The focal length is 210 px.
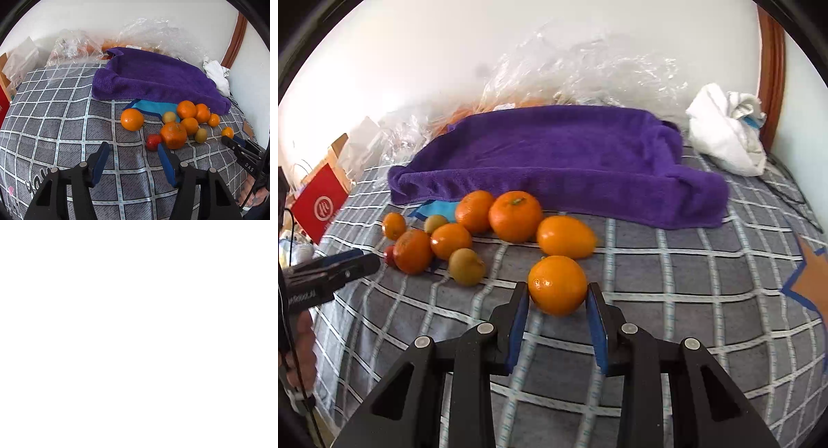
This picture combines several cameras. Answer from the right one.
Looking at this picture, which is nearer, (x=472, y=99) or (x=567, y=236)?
(x=567, y=236)

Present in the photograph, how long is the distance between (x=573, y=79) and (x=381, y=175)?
1.434 ft

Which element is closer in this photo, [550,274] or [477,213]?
[550,274]

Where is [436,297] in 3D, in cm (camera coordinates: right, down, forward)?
(-9.4, 4.9, 14.0)

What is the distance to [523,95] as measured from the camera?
36.5cm

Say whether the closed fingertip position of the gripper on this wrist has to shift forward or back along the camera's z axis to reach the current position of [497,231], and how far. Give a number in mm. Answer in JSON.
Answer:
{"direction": "forward", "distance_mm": 30}

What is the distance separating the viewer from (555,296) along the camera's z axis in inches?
4.09

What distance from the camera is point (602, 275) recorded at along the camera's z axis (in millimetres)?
144

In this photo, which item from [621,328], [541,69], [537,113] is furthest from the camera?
[541,69]

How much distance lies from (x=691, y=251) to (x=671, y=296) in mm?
44

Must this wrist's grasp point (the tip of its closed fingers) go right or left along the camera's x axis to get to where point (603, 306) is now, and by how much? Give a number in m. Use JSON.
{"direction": "right", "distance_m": 0.020}

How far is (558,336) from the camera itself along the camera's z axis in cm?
12.0

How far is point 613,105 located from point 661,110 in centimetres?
10.9

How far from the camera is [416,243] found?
0.150 metres

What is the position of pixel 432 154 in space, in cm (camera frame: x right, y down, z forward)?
(-18.9, -12.0, 26.3)

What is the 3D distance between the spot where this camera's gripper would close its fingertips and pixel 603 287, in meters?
0.031

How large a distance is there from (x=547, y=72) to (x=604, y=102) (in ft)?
0.494

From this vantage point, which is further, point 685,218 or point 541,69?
point 541,69

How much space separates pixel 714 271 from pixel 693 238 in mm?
35

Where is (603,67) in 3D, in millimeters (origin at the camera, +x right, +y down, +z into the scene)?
(90, -322, 309)

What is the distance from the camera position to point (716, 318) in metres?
0.108

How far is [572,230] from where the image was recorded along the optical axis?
146 mm

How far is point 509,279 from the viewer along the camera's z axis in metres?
0.151

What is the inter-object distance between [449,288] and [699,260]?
0.637 feet

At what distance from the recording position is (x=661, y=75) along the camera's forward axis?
27.5 cm

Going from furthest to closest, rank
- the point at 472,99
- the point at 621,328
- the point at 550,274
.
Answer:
the point at 472,99 → the point at 550,274 → the point at 621,328

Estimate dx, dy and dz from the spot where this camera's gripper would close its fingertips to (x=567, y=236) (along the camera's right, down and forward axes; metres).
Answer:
(0.006, -0.035, 0.014)
